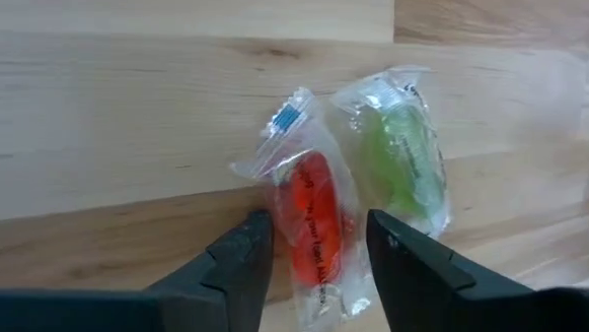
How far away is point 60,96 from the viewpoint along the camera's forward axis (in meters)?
0.072

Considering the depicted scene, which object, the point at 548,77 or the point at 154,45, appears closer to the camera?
the point at 154,45

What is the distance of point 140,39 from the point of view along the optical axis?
0.075 m

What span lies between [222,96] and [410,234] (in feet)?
0.197

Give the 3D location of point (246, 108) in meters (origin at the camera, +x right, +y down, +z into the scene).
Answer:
(-0.013, -0.015, 0.088)

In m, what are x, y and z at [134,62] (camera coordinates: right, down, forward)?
(-0.037, -0.024, 0.076)

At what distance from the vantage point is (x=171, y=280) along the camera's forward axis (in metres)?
0.061

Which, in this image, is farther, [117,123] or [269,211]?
[269,211]

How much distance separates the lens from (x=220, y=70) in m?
0.084

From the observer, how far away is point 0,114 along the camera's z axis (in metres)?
0.069

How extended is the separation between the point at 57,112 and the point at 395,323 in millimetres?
96

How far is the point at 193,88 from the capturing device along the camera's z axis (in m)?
0.082

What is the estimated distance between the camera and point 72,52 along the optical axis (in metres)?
0.071

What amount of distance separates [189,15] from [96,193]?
0.048 m

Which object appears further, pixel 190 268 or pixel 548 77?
pixel 548 77

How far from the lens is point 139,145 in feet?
0.262

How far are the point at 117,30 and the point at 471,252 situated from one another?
146 mm

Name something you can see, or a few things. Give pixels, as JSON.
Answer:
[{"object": "red sweet", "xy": [310, 222]}, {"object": "green sweet", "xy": [405, 158]}]
